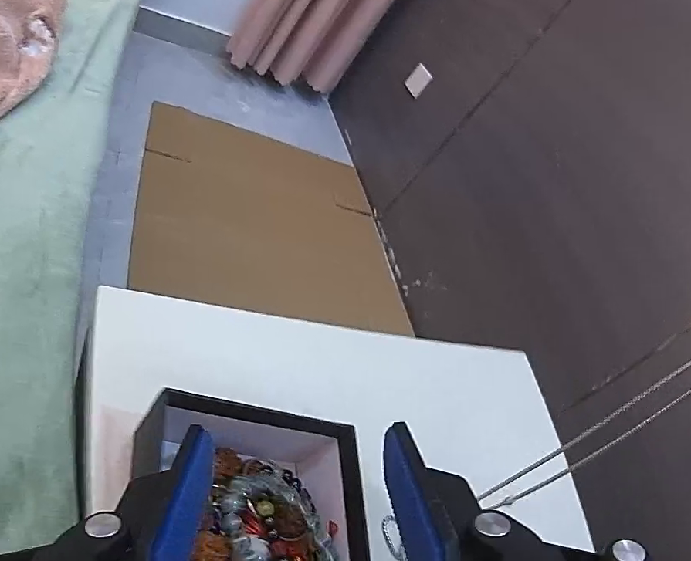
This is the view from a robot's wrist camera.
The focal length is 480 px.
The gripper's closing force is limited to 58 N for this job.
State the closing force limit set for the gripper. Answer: 58 N
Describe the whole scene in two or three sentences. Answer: A white surface in the foreground holds an open box with a dark rim, filled with colorful beaded jewelry, and two blue-padded gripper fingers reach in from the bottom. Behind it, a flat piece of brown cardboard lies on a grey floor between a pale green fabric-covered surface and a dark brown wall. A pink curtain hangs at the far end.
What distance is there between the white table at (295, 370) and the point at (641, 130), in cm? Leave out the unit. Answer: 84.9
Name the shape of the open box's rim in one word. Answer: Rectangular
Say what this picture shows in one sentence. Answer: A gripper with blue-padded fingers is held over an open black-edged box of beaded jewelry on a white surface in a room.
